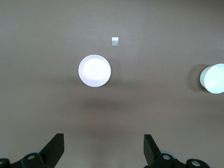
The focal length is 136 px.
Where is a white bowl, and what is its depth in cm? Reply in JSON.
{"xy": [213, 78], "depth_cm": 55.3}
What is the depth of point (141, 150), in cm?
63.7
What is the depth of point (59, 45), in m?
0.523
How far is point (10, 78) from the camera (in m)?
0.544
